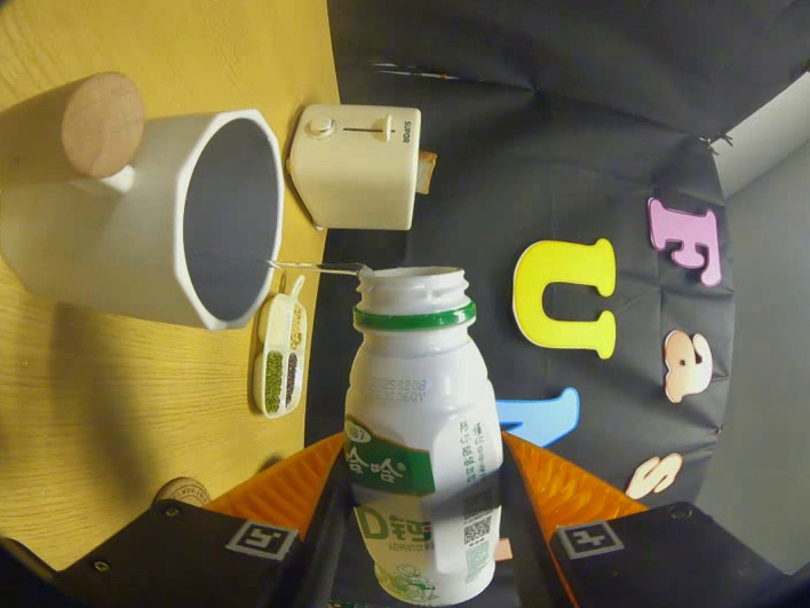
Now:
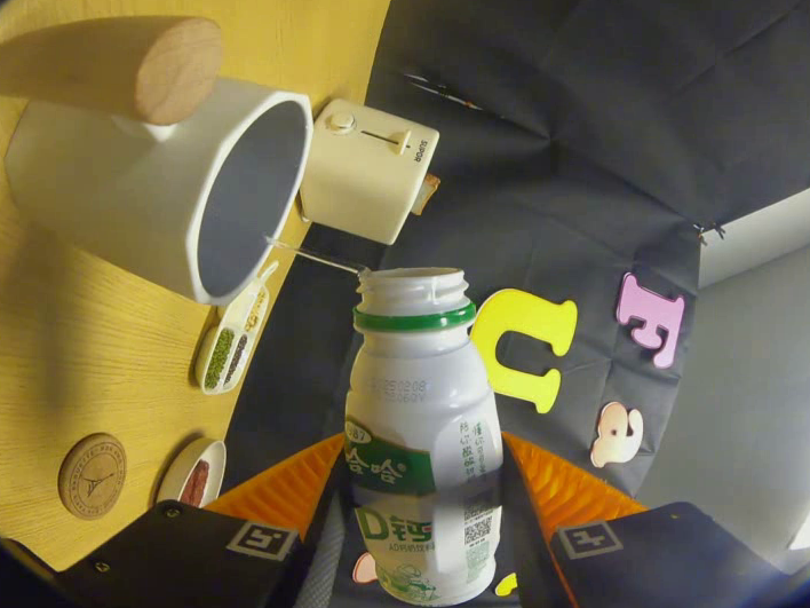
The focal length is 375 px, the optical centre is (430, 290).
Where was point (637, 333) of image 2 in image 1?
[678, 256]
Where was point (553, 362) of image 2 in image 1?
[602, 304]
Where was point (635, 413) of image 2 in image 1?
[699, 338]
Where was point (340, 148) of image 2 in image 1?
[328, 150]
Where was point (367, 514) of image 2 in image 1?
on the gripper
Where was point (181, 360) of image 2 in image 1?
[237, 392]
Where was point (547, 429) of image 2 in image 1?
[615, 374]
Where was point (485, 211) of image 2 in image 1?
[493, 173]
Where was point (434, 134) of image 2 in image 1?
[414, 113]
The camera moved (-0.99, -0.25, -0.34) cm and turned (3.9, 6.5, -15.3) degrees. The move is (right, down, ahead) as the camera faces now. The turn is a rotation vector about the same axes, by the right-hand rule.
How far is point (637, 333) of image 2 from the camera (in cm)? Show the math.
Match in image 1: (678, 256)
Lens distortion: too large to triangulate
Depth: about 92.7 cm
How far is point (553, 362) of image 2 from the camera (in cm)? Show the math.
Match in image 1: (602, 304)
Lens distortion: too large to triangulate
Depth: about 84.0 cm
